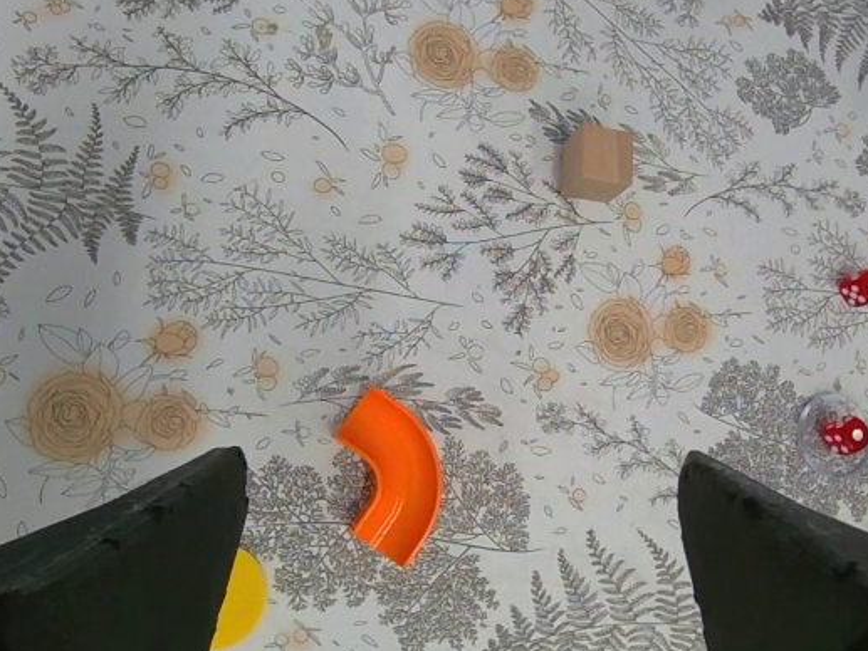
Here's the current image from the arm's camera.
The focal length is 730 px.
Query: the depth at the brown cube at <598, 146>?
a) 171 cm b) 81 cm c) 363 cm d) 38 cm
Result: d
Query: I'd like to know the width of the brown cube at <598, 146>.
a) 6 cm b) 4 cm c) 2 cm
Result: b
